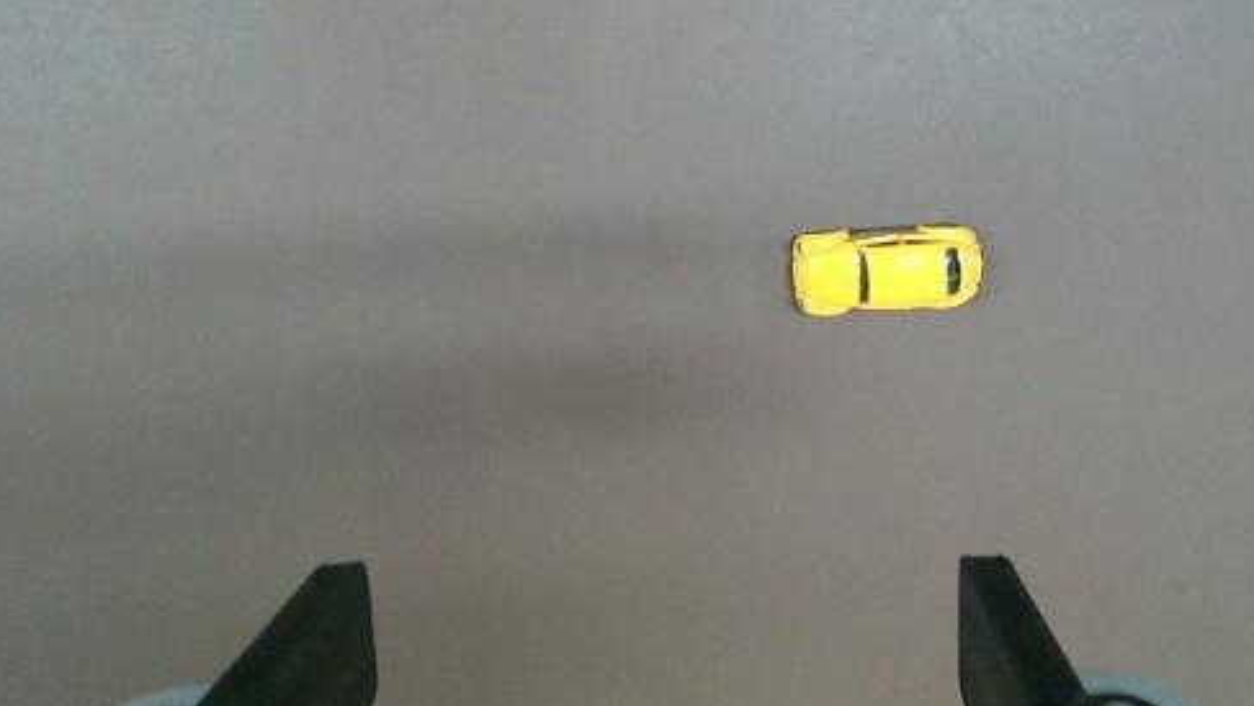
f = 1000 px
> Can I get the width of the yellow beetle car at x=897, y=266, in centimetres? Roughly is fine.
5 centimetres
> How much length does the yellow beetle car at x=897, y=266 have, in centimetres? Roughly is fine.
11 centimetres
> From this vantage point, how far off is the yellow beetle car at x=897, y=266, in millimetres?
553 millimetres
